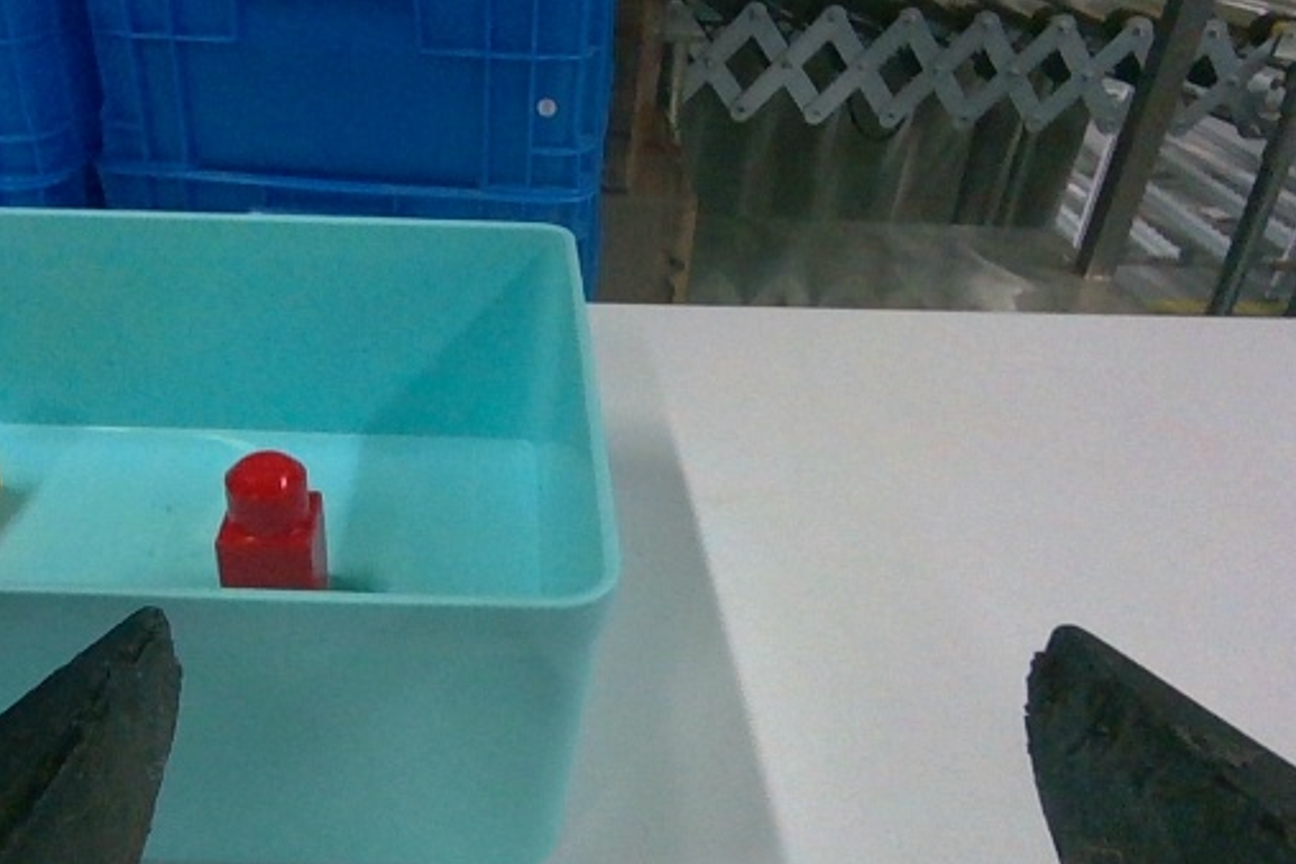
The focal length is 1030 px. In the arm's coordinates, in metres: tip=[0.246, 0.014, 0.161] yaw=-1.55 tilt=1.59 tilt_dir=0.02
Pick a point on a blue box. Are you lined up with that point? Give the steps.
Blue box: pixel (313, 732)
Where the gripper would land if lowered vertically: below the image
Offset right in the image ≈ -0.050 m
Offset up in the image ≈ 0.090 m
Image right, in the arm's axes = (cos(yaw), sin(yaw)) = (cos(-1.55), sin(-1.55)) = (0.021, -1.000)
Image up, in the arm's axes = (-sin(yaw), cos(yaw)) = (1.000, 0.021)
Move = offset right × image right + offset up × image up = -0.050 × (0.021, -1.000) + 0.090 × (1.000, 0.021) = (0.089, 0.052) m
New position = tip + move = (0.246, 0.014) + (0.089, 0.052) = (0.335, 0.066) m
Length of the move = √(0.089² + 0.052²) = 0.103 m
Lined up (within 0.02 m)? 0.103 ≥ 0.02, so no
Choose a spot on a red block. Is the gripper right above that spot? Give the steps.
Red block: pixel (269, 527)
Where the gripper would land if lowered vertically: below the image
Offset right in the image ≈ -0.081 m
Offset up in the image ≈ 0.186 m
Image right, in the arm's axes = (cos(yaw), sin(yaw)) = (cos(-1.55), sin(-1.55)) = (0.021, -1.000)
Image up, in the arm's axes = (-sin(yaw), cos(yaw)) = (1.000, 0.021)
Move = offset right × image right + offset up × image up = -0.081 × (0.021, -1.000) + 0.186 × (1.000, 0.021) = (0.184, 0.085) m
New position = tip + move = (0.246, 0.014) + (0.184, 0.085) = (0.430, 0.099) m
Length of the move = √(0.184² + 0.085²) = 0.203 m
Lined up (within 0.02 m)? 0.203 ≥ 0.02, so no
